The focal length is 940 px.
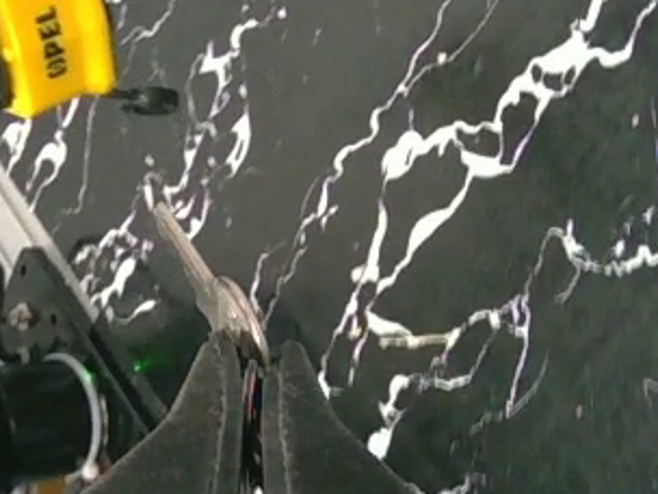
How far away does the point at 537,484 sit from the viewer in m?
0.319

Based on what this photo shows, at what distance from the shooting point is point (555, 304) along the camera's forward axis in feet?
1.017

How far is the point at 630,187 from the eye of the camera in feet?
0.952

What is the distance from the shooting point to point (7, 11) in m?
0.278

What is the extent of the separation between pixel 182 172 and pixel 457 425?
0.178 metres

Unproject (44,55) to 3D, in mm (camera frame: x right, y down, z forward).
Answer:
(-89, -60, 288)

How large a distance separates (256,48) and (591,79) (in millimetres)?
153

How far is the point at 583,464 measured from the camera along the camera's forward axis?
1.006 feet

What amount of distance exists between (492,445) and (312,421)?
0.771ft

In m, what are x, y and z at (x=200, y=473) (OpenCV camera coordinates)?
(-0.013, 0.022, 0.092)

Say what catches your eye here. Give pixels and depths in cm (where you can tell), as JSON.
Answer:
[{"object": "yellow padlock", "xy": [40, 29], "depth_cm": 28.5}, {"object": "thin metal key", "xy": [206, 280]}]

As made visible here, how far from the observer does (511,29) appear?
31.4 cm

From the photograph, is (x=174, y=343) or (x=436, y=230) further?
(x=174, y=343)

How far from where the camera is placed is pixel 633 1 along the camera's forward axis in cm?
28.6

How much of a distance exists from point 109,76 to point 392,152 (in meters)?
0.108

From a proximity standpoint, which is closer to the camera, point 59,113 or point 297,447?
point 297,447

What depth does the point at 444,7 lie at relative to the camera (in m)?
0.331
